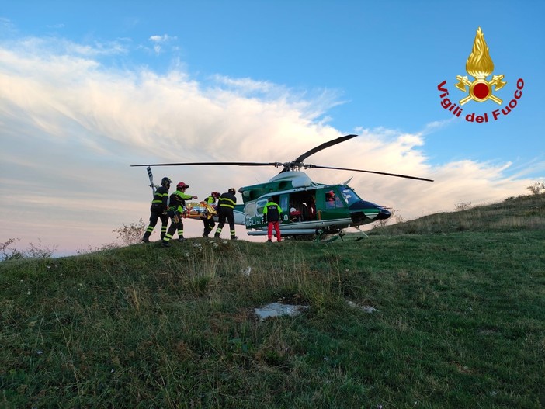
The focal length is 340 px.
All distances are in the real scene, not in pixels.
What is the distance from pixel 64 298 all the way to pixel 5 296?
48.3 inches

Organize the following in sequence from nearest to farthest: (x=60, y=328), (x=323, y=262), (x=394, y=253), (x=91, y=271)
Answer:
(x=60, y=328) → (x=91, y=271) → (x=323, y=262) → (x=394, y=253)

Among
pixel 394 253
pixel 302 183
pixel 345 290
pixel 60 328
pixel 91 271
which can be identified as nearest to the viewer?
pixel 60 328

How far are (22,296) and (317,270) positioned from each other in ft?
18.9

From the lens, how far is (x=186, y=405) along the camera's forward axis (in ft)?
9.89

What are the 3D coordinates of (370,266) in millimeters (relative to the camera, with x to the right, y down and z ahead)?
(2687, 1699, 9398)

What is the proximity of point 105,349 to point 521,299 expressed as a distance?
23.7 feet

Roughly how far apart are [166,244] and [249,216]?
6.79m

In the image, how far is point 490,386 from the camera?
3.62 meters

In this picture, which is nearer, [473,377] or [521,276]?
[473,377]

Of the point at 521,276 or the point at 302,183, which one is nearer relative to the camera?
the point at 521,276

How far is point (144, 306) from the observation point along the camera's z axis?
543cm

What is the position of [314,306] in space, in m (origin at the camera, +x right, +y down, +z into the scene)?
(0.69, 1.66, 5.62)

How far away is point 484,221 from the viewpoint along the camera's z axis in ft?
73.0

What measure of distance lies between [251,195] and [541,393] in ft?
46.3

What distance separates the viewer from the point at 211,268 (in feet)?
25.9

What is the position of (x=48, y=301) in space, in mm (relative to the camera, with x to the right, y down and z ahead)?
(-3843, 1665, 5895)

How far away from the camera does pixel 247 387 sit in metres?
3.31

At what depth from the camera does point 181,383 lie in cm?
328

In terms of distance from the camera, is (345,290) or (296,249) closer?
(345,290)

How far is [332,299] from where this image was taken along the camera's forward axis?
5871 mm

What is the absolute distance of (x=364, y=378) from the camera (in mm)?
3717

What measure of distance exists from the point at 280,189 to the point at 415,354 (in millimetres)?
11810
